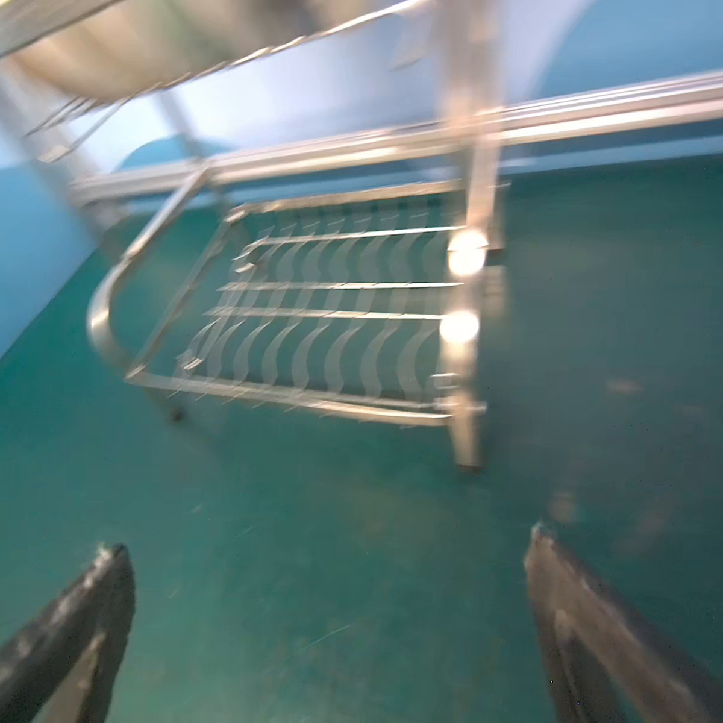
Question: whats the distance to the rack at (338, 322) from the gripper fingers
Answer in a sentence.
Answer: Distance from the claw tips to the rack at (338, 322) is estimated at 36.9 cm.

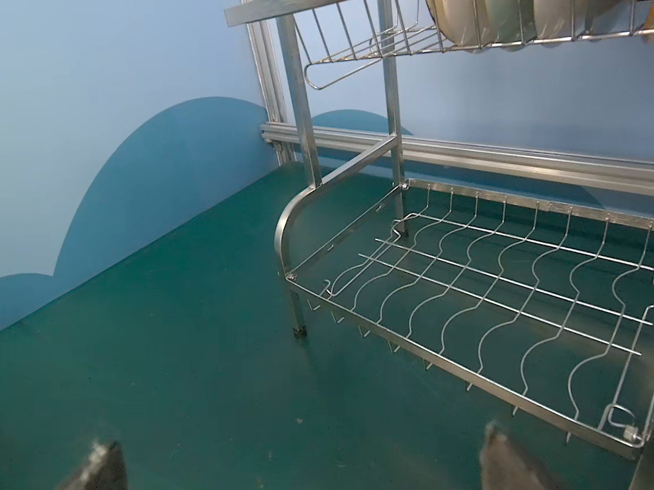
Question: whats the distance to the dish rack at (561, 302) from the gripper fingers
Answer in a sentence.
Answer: Distance from the claw tips to the dish rack at (561, 302) is estimated at 43.4 cm.

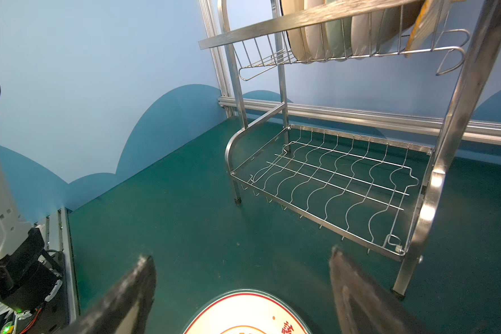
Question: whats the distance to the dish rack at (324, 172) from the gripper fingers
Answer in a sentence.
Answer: Distance from the claw tips to the dish rack at (324, 172) is estimated at 44.6 cm.

